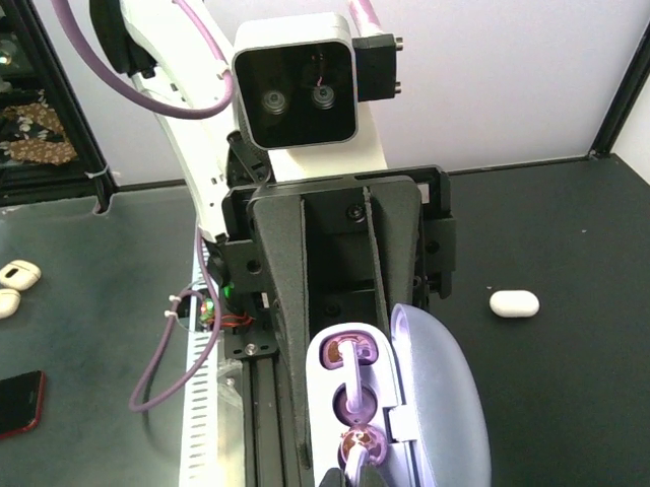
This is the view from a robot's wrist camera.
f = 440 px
Query: Tell me the distance from the viewpoint to the surface at x=264, y=59.
Result: 0.148 m
Query: What's the range from the camera to the surface at x=44, y=249?
Result: 0.727 m
Query: Is the surface at x=145, y=203 further back in the scene than the surface at x=219, y=454?
Result: yes
Query: Depth of the surface at x=265, y=96 from the viewer?
Result: 0.157 m
Query: Which is closer to the camera if you compare the surface at x=644, y=229 and the surface at x=262, y=329?
Result: the surface at x=262, y=329
Query: The surface at x=145, y=203 and the surface at x=644, y=229: distance?
Result: 0.874 m
Query: I'd like to know the distance between the surface at x=219, y=454 and the surface at x=262, y=329.
Result: 0.162 m
